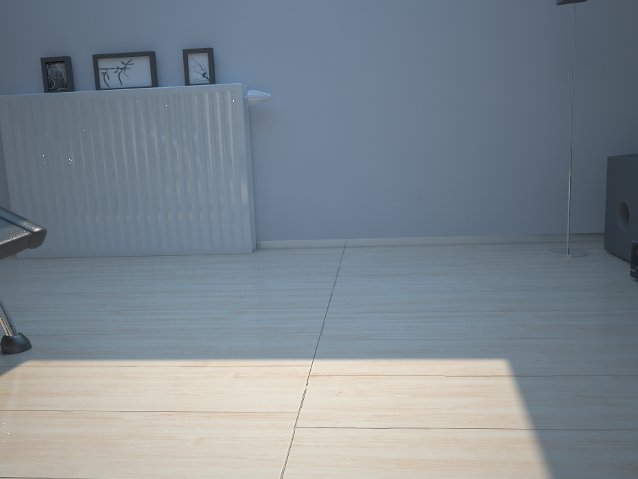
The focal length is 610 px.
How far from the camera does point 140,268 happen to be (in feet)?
8.79

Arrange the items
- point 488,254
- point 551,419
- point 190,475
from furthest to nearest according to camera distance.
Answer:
1. point 488,254
2. point 551,419
3. point 190,475

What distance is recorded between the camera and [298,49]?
113 inches

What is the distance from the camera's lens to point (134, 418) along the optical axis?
47.7 inches

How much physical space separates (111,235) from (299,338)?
165 centimetres

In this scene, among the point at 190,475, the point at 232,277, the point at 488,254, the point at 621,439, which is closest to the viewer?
the point at 190,475

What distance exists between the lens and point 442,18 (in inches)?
109

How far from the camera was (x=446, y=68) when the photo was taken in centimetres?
282

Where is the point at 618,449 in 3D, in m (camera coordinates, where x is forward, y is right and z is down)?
(1.03, 0.51, 0.35)

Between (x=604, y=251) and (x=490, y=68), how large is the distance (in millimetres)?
964

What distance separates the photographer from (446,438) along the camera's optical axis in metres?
1.09

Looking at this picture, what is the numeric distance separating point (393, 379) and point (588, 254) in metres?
1.59

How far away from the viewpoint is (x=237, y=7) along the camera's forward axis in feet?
9.37

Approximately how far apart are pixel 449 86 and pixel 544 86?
0.42 metres

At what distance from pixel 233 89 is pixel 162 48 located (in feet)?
1.44

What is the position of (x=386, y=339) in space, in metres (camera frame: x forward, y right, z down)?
(1.63, 0.18, 0.27)

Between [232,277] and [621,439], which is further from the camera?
[232,277]

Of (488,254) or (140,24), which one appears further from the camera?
(140,24)

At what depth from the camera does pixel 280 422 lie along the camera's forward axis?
1175mm

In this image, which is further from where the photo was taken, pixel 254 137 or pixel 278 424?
pixel 254 137

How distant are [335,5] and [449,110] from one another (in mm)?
714

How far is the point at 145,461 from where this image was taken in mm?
1048

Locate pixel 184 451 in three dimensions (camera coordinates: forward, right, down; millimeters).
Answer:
(1076, -239, 377)
